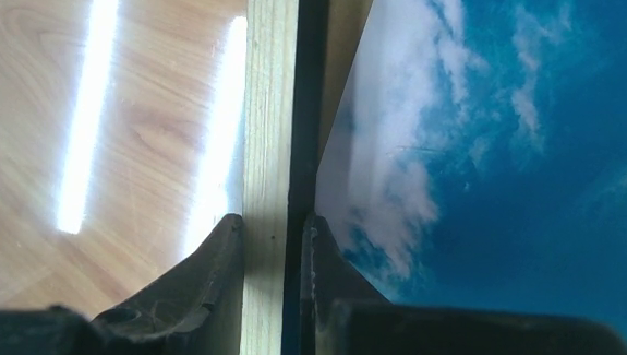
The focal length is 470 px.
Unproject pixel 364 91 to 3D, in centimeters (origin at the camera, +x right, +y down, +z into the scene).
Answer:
(1.4, -2.5, 13.5)

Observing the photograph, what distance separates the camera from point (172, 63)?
180 millimetres

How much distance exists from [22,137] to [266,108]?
205mm

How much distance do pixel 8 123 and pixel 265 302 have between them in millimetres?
222

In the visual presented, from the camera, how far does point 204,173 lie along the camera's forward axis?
0.596 feet

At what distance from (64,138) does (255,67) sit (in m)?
0.16

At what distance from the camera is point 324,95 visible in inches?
5.62

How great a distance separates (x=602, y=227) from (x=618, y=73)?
3.4 centimetres

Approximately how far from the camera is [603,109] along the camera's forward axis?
0.11m

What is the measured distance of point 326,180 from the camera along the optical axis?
148 millimetres

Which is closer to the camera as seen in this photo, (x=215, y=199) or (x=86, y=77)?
(x=215, y=199)

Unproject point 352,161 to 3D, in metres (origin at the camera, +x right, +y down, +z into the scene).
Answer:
(0.012, -0.005, 0.142)

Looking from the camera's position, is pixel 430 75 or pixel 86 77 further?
pixel 86 77

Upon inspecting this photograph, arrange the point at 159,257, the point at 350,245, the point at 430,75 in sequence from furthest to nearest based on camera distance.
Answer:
the point at 159,257 → the point at 350,245 → the point at 430,75

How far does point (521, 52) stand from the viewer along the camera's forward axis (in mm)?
112

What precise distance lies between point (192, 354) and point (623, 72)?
0.335ft

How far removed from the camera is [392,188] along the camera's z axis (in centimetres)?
13.7

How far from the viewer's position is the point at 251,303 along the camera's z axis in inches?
5.46

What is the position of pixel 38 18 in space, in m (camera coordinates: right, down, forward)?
(-0.139, -0.081, 0.226)

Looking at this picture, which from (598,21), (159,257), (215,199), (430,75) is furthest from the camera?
(159,257)

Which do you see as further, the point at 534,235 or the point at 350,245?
the point at 350,245

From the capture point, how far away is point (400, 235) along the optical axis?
13.8 cm

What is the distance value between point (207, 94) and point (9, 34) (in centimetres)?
15.5
